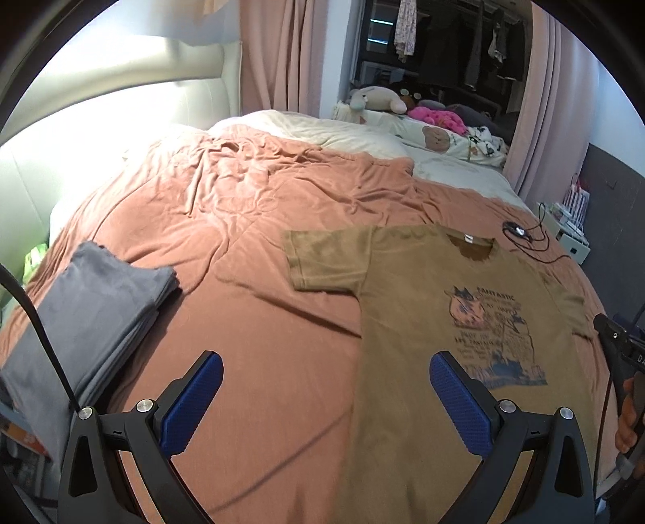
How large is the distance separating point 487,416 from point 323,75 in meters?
1.736

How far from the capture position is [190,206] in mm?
537

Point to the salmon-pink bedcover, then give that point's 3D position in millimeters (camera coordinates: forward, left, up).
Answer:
(250, 225), at (531, 165, 120)

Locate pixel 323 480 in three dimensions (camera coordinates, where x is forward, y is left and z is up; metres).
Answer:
(0.194, 0.000, -0.207)

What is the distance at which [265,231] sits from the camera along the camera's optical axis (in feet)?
1.713

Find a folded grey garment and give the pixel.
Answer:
(81, 315)

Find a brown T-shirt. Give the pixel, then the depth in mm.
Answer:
(408,349), 321 mm

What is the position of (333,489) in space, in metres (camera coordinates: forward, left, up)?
(0.187, -0.009, -0.215)

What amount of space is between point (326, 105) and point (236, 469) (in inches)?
68.53

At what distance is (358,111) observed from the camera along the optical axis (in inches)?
51.24

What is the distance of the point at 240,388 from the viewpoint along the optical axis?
0.262 meters

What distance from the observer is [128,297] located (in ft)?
0.889

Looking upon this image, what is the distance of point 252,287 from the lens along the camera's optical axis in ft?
1.250

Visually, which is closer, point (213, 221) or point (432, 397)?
point (432, 397)

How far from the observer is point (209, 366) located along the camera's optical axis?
9.2 centimetres

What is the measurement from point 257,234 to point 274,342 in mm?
270

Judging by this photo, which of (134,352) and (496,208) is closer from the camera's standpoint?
(134,352)

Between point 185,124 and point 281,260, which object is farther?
point 185,124

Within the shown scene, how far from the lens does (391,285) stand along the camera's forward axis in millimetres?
423

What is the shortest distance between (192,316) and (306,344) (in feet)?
0.574
